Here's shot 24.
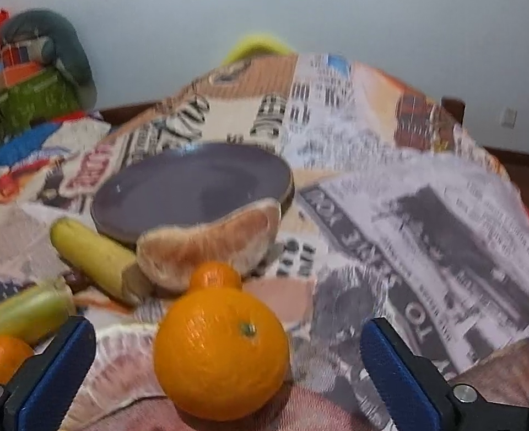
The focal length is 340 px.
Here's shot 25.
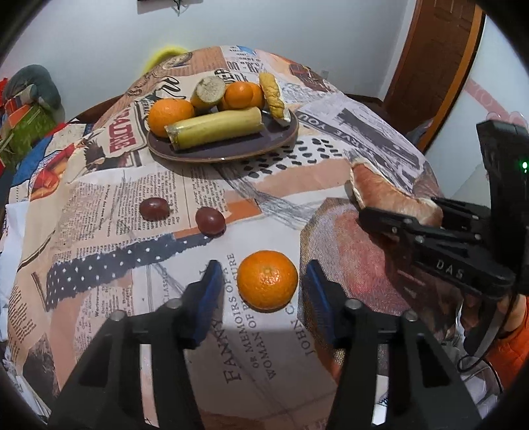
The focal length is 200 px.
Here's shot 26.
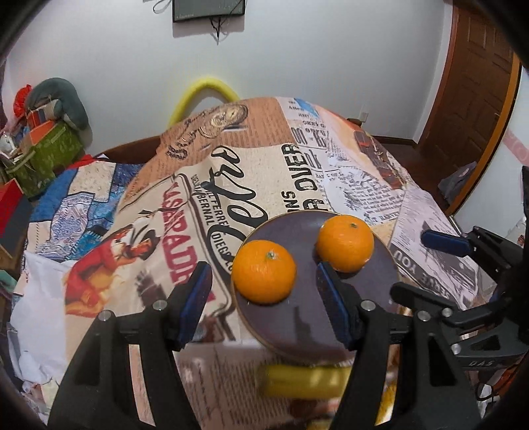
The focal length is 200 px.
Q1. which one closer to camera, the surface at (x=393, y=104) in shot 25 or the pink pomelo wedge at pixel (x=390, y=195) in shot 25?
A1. The pink pomelo wedge at pixel (x=390, y=195) in shot 25

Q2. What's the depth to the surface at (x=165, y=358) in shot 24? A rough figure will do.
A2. Approximately 14 cm

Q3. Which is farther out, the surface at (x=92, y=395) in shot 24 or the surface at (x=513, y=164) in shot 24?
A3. The surface at (x=513, y=164) in shot 24

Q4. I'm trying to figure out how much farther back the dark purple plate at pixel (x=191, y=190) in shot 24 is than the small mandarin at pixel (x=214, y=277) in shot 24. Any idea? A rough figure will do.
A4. Approximately 13 cm

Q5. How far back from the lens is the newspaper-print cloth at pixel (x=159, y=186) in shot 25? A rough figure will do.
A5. Approximately 18 cm

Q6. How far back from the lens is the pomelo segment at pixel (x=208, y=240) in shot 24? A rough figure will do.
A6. Approximately 23 cm

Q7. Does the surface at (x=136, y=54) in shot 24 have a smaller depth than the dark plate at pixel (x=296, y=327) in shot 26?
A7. No

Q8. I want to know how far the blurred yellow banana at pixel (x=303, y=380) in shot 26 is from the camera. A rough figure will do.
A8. Approximately 12 cm

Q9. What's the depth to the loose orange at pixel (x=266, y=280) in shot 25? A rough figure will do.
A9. Approximately 11 cm

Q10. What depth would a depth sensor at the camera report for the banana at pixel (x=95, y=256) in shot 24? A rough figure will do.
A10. Approximately 23 cm

